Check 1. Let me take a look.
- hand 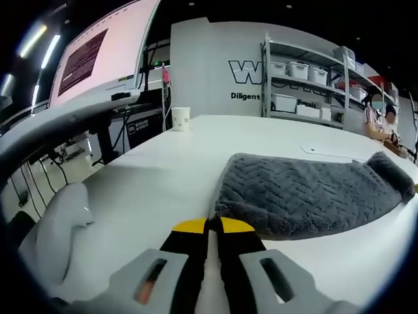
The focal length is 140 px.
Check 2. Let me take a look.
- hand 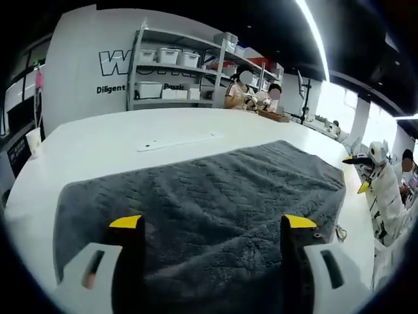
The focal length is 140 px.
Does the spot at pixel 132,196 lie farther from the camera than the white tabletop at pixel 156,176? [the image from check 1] no
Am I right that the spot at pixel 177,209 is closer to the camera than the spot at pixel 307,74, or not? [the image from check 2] yes
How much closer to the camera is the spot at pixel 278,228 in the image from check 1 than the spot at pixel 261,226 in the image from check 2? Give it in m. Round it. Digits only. 0.05
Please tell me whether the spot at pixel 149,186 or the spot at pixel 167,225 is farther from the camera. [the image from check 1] spot at pixel 149,186
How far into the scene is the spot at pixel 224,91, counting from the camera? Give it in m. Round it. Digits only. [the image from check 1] 2.35
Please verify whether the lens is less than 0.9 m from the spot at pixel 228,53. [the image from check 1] no
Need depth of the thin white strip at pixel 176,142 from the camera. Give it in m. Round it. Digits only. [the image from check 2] 0.36
